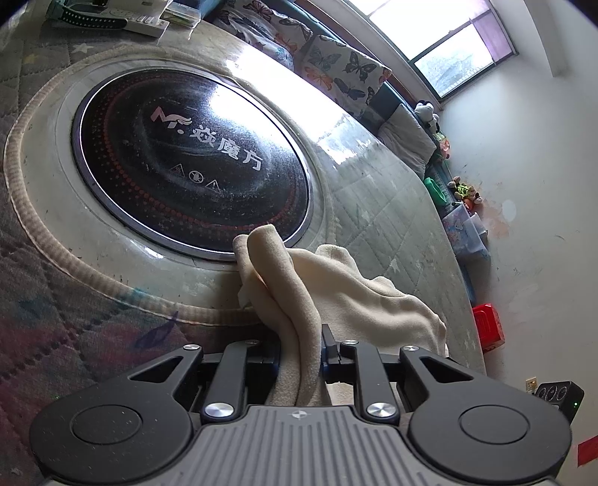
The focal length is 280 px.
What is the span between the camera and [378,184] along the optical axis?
1.426 ft

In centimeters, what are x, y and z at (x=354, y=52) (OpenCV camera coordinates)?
(36.4, -142.7, 145.4)

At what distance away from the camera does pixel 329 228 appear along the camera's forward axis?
26.8 centimetres

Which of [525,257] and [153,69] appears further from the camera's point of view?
[525,257]

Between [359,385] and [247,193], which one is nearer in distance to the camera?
[359,385]

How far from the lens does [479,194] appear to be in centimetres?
207.6

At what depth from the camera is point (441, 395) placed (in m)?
0.061

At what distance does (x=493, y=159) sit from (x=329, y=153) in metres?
2.544

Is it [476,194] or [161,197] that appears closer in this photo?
[161,197]

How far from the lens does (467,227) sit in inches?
73.10

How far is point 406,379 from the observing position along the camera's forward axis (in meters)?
0.081

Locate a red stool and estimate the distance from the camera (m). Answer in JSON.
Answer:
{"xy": [488, 327], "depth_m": 1.473}

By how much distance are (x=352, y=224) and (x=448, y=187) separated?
2.339 meters

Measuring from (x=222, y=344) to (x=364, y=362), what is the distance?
0.087 m

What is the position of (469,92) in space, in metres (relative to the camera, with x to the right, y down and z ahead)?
(1.944, -1.972, 2.295)

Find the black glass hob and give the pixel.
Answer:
[190, 172]

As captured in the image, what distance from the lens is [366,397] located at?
6.7 cm

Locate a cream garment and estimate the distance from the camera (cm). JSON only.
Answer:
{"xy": [355, 295], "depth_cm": 19.7}

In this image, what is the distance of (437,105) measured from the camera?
2562 millimetres
